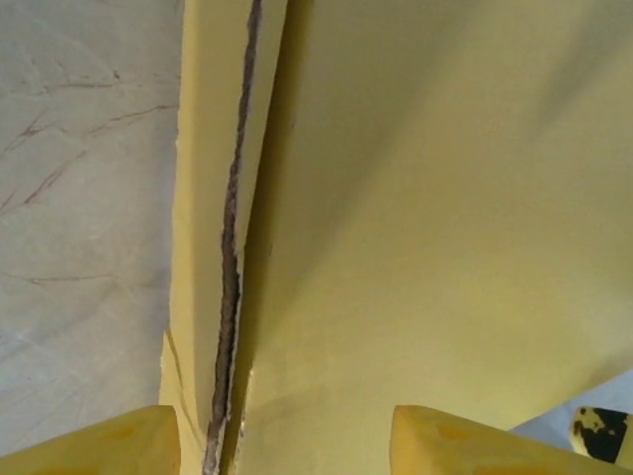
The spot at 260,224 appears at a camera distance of 8.8 cm.
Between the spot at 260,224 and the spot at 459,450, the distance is 4.5 cm.
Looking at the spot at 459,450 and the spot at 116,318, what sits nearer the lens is the spot at 459,450.
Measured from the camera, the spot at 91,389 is 11.4 cm away.
